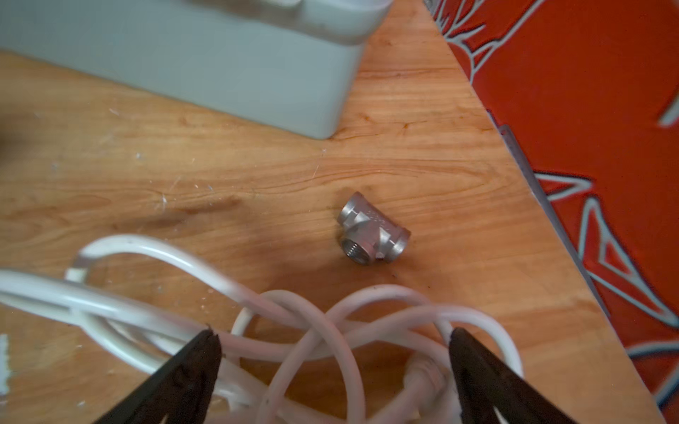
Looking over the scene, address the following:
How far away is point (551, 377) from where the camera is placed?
0.509 ft

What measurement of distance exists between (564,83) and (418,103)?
0.430 feet

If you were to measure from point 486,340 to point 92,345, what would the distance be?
231mm

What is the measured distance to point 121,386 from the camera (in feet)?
0.399

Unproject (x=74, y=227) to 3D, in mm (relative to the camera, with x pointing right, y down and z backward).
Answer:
(-162, 12, -149)

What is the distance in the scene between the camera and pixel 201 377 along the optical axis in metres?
0.084

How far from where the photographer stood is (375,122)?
230 millimetres

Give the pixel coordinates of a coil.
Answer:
(176,255)

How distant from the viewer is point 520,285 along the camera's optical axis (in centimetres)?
18.0

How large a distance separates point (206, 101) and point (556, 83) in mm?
321

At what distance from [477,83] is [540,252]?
0.217m

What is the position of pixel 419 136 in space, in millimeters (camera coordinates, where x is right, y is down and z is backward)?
(85, -65, -233)

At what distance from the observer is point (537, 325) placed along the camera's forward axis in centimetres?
16.8

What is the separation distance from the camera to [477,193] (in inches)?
8.42

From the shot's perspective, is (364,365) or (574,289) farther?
(574,289)

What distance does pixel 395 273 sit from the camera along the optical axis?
0.167 m

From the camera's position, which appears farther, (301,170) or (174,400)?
(301,170)

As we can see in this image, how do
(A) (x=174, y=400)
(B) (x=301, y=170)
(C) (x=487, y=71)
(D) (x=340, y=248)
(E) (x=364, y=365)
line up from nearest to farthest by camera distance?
(A) (x=174, y=400) < (E) (x=364, y=365) < (D) (x=340, y=248) < (B) (x=301, y=170) < (C) (x=487, y=71)
